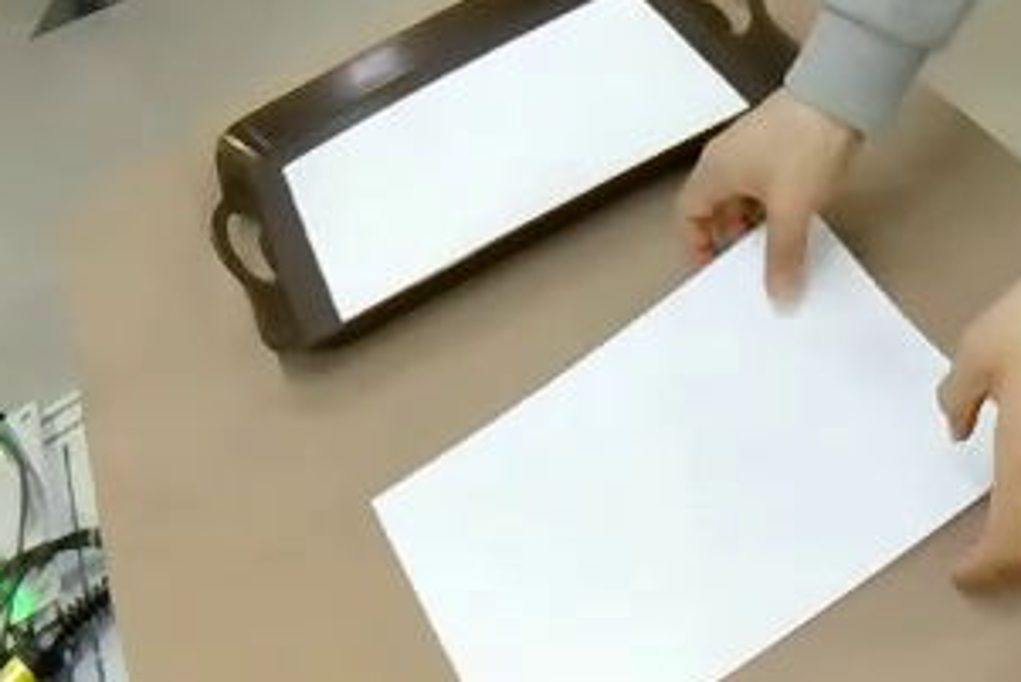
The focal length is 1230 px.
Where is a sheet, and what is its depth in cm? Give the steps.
Pixel: (703, 483)
Opposite edges: (451, 658), (918, 331)
Size in pixels = √((918 - 451)² + (658 - 331)²) = 570 px
True size ≈ 29.5 cm
Distance from the camera = focal length × true size / size in pixels = 1230 × 29.5 / 570 = 63.7 cm
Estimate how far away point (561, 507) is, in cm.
63.4
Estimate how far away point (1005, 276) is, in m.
0.65
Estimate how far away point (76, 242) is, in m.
0.92
